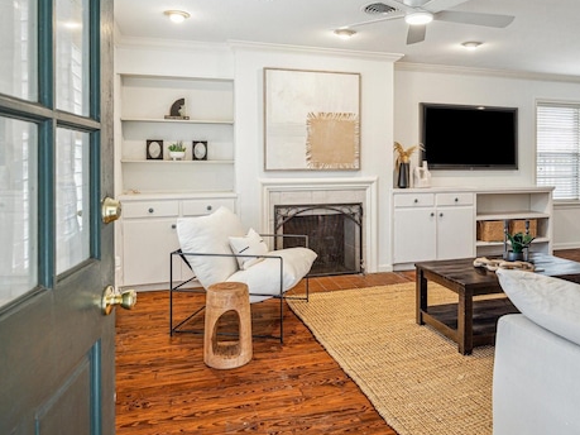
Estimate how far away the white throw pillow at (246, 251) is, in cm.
308.0
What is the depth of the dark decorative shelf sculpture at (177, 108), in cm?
444.5
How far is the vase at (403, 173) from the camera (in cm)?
500.4
